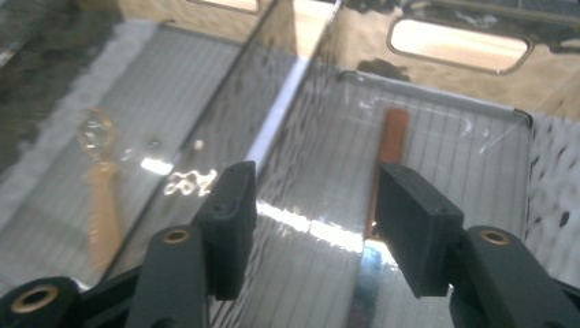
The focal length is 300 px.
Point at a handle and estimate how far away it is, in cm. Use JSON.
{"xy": [103, 230], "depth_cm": 21.2}
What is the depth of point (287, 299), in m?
0.18
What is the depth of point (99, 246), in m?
0.21
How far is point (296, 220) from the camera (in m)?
0.21
